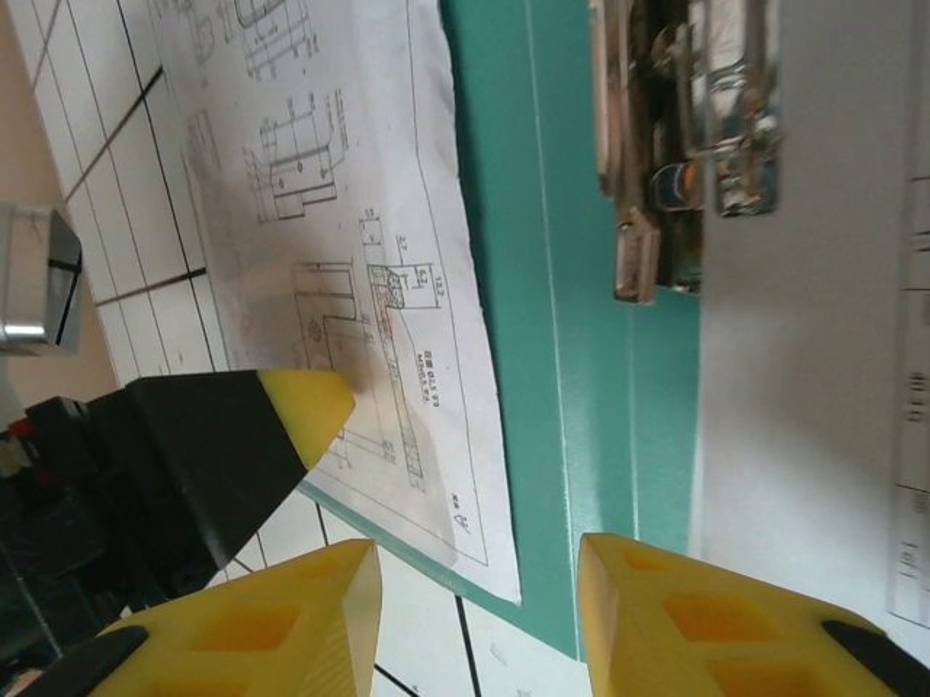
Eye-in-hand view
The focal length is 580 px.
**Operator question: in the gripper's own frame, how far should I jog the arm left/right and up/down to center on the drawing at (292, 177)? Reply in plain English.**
To line the gripper up with the drawing at (292, 177) in its own frame, it should move 0.066 metres left and 0.037 metres up.

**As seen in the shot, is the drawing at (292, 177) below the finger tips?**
No.

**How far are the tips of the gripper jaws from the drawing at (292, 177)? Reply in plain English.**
The straight-line distance between the gripper tips and the drawing at (292, 177) is 0.166 metres.

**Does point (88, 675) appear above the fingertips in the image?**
No.

